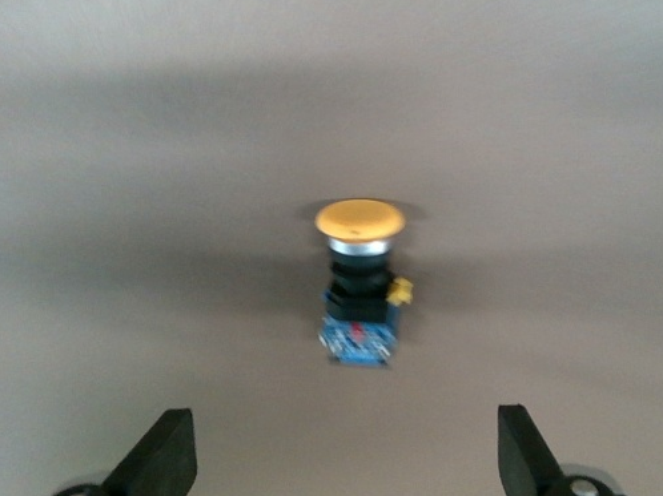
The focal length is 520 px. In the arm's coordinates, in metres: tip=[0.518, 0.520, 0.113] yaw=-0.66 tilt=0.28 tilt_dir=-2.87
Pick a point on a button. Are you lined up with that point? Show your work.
Button: at (357, 286)
Where the gripper would land: (393, 273)
Error right in the picture ≈ -0.017 m
Error up in the picture ≈ -0.001 m
Picture right, in the arm's axes = (cos(yaw), sin(yaw)) = (cos(-0.66), sin(-0.66)) = (0.790, -0.613)
Picture up, in the arm's axes = (-sin(yaw), cos(yaw)) = (0.613, 0.790)
Move = error right × picture right + error up × picture up = -0.017 × (0.790, -0.613) + (-0.001) × (0.613, 0.790) = (-0.014, 0.010) m
Goal = tip + move = (0.518, 0.520) + (-0.014, 0.010) = (0.504, 0.530) m
Distance to move = √((-0.014)² + 0.010²) = 0.017 m
Lined up (within 0.02 m)? 0.017 < 0.02, so yes
